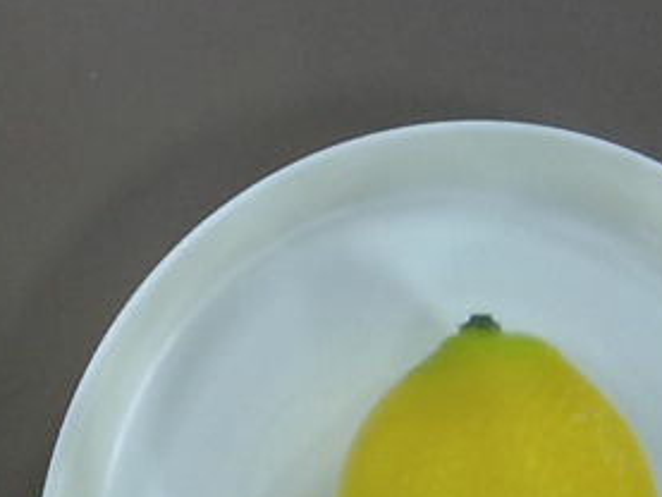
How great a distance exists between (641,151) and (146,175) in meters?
0.115

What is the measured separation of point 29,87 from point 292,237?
2.67 inches

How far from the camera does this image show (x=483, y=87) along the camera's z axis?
273 millimetres

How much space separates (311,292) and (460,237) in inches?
1.39

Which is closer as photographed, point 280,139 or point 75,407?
point 75,407

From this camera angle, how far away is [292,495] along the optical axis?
0.254 metres

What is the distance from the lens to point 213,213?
0.249m

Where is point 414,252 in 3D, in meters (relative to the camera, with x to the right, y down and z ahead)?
(0.018, 0.001, 0.260)

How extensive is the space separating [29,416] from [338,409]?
0.068 m

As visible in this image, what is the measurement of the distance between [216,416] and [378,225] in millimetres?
55

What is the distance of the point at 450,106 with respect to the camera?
272 mm

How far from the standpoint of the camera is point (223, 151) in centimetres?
26.4

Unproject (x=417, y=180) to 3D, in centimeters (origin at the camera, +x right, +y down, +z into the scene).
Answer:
(1.9, -1.5, 25.9)

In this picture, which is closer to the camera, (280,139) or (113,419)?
(113,419)

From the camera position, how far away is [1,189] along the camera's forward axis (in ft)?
0.844

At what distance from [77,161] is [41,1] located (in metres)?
0.037

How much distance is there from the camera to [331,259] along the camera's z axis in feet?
0.844

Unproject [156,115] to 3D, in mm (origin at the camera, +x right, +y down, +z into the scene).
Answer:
(-39, -30, 263)

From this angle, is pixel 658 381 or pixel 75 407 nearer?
pixel 75 407

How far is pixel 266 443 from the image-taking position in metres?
0.254

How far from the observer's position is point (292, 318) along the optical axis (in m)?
0.256
